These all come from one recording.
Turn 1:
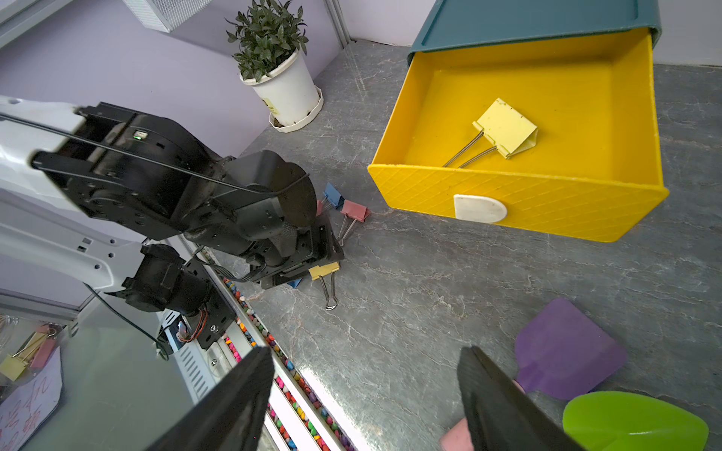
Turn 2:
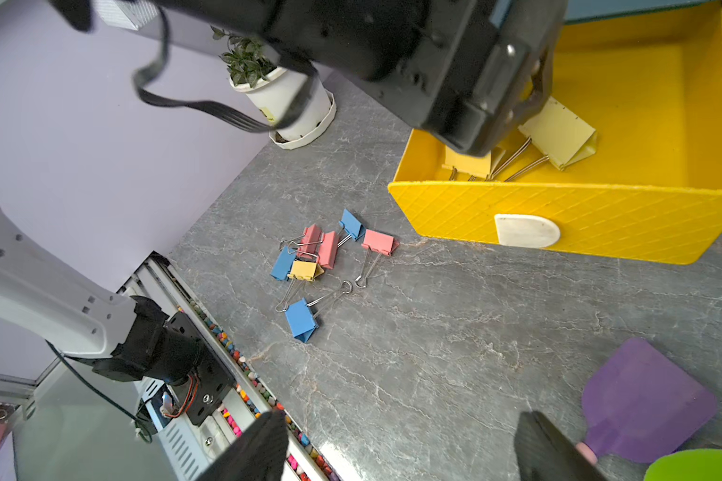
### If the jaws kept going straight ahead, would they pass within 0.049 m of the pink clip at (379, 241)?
No.

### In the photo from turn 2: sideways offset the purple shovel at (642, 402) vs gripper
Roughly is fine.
Best guess: 0.21 m right.

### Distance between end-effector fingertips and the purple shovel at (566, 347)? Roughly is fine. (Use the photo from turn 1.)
0.29 m in a straight line.

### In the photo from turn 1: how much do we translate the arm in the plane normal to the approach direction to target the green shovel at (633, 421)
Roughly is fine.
Move 0.25 m right and 0.17 m down to align with the green shovel at (633, 421).

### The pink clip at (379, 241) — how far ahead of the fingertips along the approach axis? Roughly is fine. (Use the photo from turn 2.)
The pink clip at (379, 241): 0.35 m.

